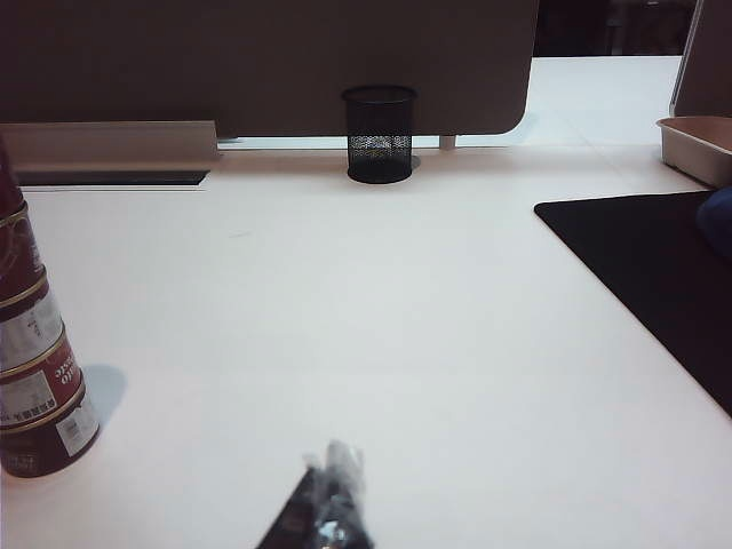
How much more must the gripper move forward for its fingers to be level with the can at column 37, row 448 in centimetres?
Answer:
about 12 cm
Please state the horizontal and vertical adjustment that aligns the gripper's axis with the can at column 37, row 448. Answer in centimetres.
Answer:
17 cm left and 14 cm down
